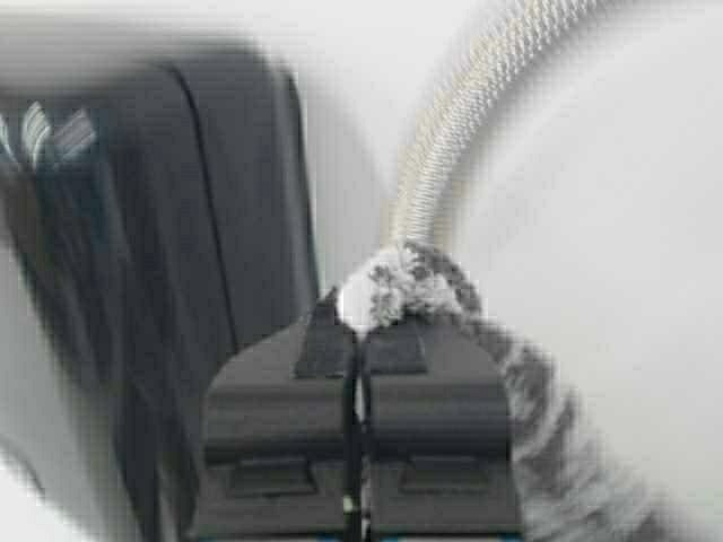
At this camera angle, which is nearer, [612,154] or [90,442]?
[612,154]

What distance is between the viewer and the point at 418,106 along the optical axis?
0.344 metres

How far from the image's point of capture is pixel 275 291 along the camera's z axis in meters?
0.425

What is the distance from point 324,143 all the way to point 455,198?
0.280 ft

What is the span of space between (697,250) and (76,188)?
25.5 centimetres

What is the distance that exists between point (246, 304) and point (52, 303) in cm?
10.4

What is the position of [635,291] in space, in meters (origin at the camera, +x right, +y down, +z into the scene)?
(0.102, 0.015, 0.310)

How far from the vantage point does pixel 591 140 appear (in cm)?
29.4

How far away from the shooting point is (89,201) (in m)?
0.312

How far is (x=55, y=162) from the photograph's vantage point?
0.987 feet

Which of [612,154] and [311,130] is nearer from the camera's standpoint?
[612,154]

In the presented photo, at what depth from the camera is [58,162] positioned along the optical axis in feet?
0.987

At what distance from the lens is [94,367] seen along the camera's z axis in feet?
1.140

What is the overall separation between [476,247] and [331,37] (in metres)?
0.126

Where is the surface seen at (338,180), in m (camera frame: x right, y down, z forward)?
(-0.031, -0.042, 0.399)

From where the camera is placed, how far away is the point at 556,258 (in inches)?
12.98
